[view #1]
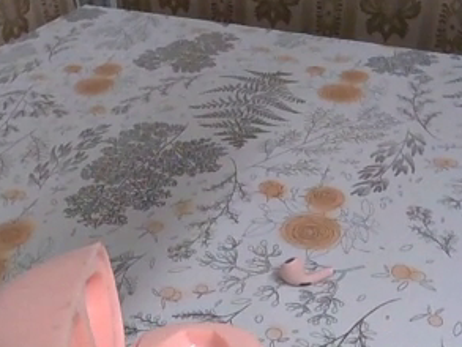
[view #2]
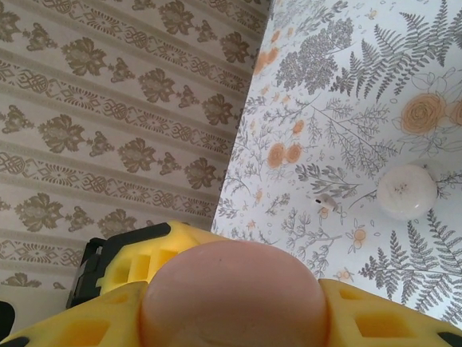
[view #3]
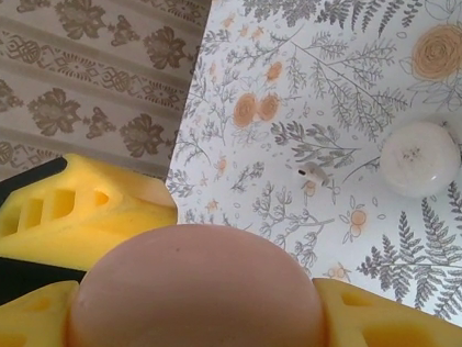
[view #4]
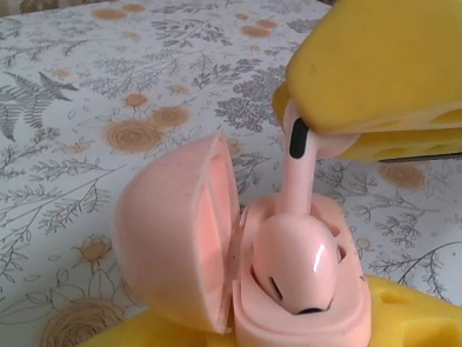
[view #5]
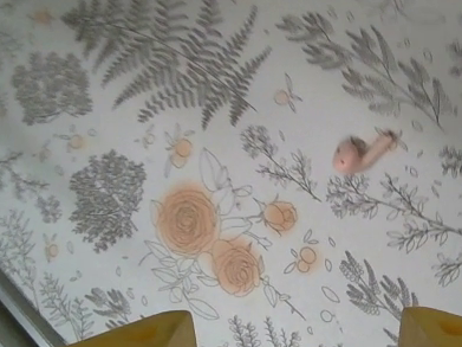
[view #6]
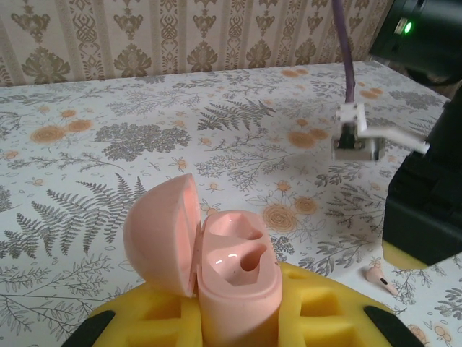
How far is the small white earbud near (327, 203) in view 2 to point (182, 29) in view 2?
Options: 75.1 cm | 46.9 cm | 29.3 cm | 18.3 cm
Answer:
46.9 cm
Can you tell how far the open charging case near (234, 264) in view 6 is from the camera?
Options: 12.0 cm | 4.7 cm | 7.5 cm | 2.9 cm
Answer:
7.5 cm
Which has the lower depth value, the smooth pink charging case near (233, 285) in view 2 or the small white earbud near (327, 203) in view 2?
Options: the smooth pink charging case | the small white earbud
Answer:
the smooth pink charging case
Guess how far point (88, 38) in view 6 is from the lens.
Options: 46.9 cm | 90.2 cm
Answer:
46.9 cm
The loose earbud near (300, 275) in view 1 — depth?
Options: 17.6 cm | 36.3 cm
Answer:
36.3 cm
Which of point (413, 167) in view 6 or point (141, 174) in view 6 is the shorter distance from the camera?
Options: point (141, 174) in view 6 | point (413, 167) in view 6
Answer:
point (413, 167) in view 6
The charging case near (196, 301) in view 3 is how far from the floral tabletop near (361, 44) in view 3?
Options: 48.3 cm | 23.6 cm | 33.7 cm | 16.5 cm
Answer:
33.7 cm
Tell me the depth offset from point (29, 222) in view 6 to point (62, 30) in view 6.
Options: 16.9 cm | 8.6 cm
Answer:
16.9 cm
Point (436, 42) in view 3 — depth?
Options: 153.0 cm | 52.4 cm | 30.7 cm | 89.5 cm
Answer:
30.7 cm
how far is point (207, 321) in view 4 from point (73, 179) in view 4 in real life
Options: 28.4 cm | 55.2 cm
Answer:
28.4 cm
